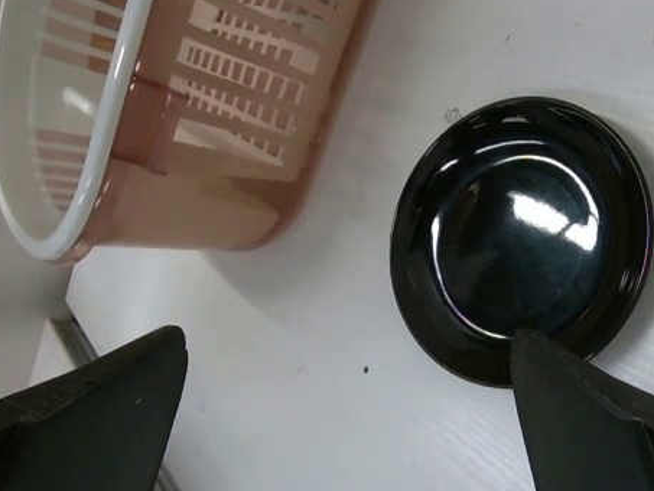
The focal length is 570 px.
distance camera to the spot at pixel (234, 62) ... 34.7 cm
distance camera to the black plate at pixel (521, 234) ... 28.9 cm
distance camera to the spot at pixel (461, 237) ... 31.5 cm
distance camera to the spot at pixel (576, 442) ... 9.7 cm
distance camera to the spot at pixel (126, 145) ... 31.2 cm
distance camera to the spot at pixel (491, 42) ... 32.8 cm
